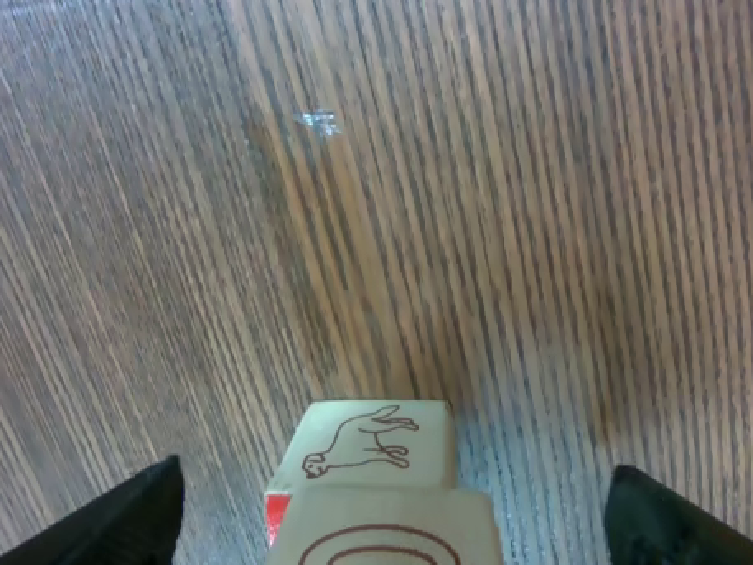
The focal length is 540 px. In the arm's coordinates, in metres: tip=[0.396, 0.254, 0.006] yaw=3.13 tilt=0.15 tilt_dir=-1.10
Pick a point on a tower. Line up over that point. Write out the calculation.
Tower: at (378, 527)
Spot straight below the gripper: (399, 438)
Offset right in the image ≈ 0.000 m
Offset up in the image ≈ 0.011 m, ignoring height (the point only appears below the landing spot because of the viewpoint)
Image right, in the arm's axes = (cos(yaw), sin(yaw)) = (cos(3.13), sin(3.13)) = (-1.000, 0.012)
Image up, in the arm's axes = (-sin(yaw), cos(yaw)) = (-0.012, -1.000)
Move = offset right · image right + offset up · image up = 0.000 · (-1.000, 0.012) + 0.011 · (-0.012, -1.000) = (0.000, -0.011) m
Goal = tip + move = (0.396, 0.254) + (0.000, -0.011) = (0.396, 0.243) m
Length of the move = √(0.000² + (-0.011)²) = 0.011 m
Lined up before the move (within 0.02 m)? 0.011 < 0.02, so yes
